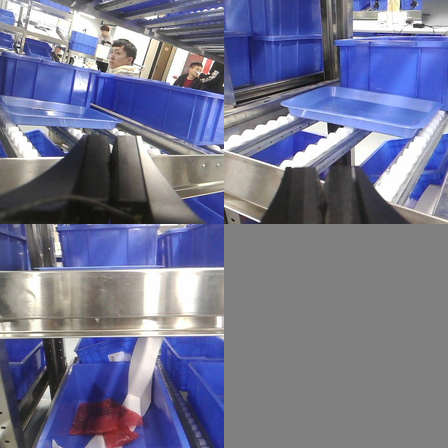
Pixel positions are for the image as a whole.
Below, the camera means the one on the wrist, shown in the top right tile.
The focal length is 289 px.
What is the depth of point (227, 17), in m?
0.959
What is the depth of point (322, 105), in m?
0.743
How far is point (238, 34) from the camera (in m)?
0.897
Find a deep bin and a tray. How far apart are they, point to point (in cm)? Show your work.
Deep bin: at (404, 67), depth ≈ 75.4 cm
Tray: at (365, 110), depth ≈ 70.1 cm
Difference in the image plane ≈ 15.5 cm
Depth difference = 75.4 - 70.1 = 5.3 cm
Distance = √(difference in the image plane² + depth difference²) = √(15.5² + 5.3²) = 16.4 cm
